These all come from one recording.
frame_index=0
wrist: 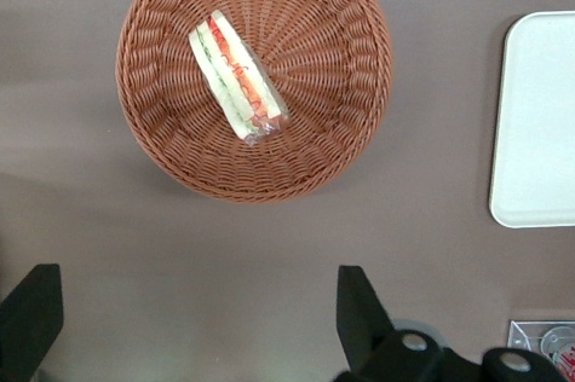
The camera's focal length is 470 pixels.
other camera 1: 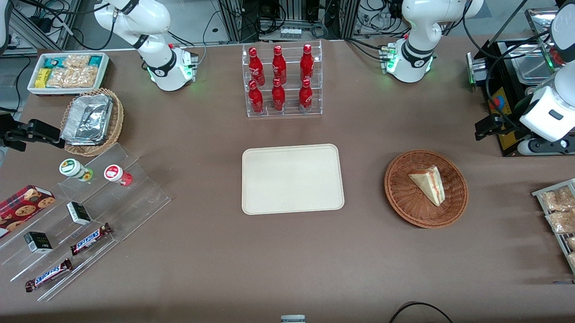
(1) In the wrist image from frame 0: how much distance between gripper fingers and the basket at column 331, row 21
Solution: Close to 41.1 cm.
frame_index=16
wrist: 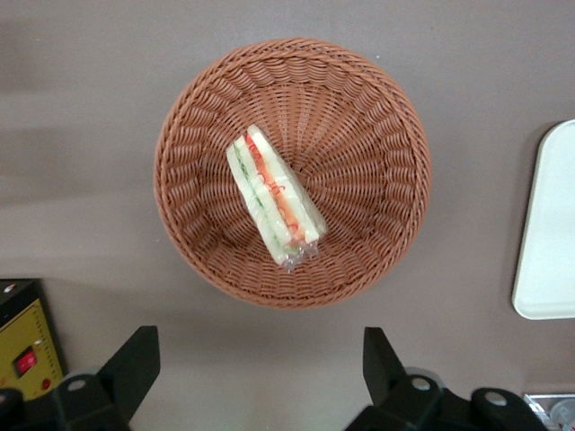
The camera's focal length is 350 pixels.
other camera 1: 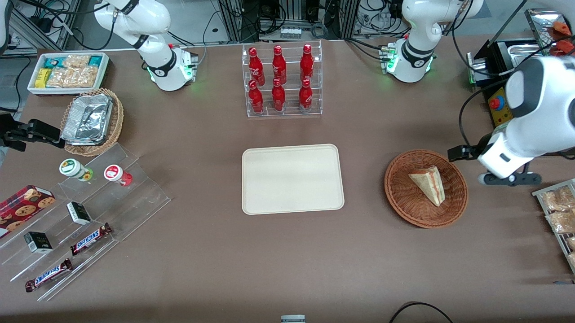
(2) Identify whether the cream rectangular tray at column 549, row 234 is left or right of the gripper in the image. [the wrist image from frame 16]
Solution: Right!
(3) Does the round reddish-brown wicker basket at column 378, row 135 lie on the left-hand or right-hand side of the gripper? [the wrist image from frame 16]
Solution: Right, I think.
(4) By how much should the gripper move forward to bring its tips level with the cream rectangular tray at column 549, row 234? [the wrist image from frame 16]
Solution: Looks like 27.7 cm.
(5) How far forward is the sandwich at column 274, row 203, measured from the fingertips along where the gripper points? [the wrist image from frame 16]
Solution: Approx. 17.2 cm.
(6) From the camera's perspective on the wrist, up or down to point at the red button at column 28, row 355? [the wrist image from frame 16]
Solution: Down in the wrist-cam view.
